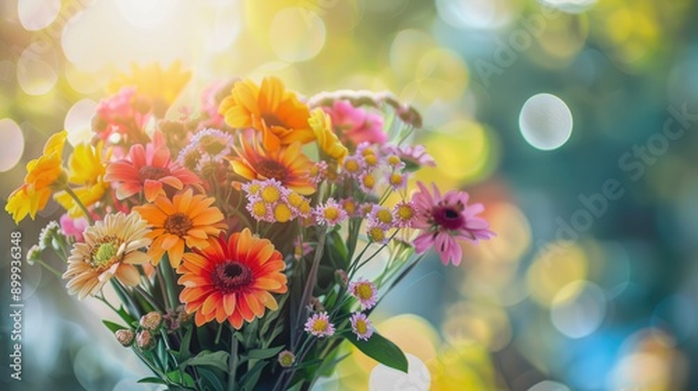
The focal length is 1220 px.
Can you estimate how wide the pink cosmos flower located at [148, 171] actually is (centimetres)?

6 cm.

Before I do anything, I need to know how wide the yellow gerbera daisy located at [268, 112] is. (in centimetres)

7 cm.

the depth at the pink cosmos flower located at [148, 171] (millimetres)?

847 mm.

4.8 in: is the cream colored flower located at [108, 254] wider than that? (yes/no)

No.

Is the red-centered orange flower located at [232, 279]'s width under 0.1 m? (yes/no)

Yes.

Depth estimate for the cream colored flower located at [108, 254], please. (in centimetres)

81 cm.

